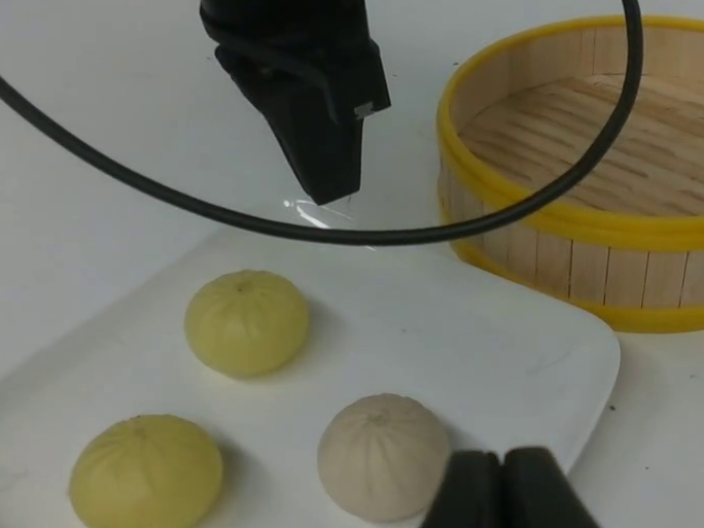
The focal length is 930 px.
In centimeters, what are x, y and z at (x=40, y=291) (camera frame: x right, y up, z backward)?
(-16.2, -1.5, -51.6)

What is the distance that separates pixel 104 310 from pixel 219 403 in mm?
92

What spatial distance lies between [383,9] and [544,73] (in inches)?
8.89

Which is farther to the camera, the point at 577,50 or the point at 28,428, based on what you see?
the point at 577,50

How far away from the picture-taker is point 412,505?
0.35 meters

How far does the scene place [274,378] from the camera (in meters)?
0.44

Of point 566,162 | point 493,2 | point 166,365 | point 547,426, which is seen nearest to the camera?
point 547,426

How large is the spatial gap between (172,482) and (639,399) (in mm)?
202

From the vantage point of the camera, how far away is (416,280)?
1.557 feet

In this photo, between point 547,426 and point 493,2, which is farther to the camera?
point 493,2

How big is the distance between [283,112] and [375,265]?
5.71 inches

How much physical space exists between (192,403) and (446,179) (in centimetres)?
17.3

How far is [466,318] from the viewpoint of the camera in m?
0.45

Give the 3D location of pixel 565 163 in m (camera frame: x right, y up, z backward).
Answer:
(0.119, 0.057, -0.512)

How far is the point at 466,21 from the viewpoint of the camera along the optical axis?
0.73m

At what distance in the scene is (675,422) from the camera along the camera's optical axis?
1.290 feet

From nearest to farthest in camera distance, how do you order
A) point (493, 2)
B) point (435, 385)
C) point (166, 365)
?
point (435, 385), point (166, 365), point (493, 2)

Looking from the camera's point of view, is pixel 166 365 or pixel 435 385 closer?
pixel 435 385

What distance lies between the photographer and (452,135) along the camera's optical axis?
1.575ft

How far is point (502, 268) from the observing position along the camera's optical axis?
0.46 meters

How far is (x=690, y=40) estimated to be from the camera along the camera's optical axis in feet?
1.81

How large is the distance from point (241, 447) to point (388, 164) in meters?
0.23

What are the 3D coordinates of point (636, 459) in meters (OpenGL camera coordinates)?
(0.119, -0.082, -0.381)
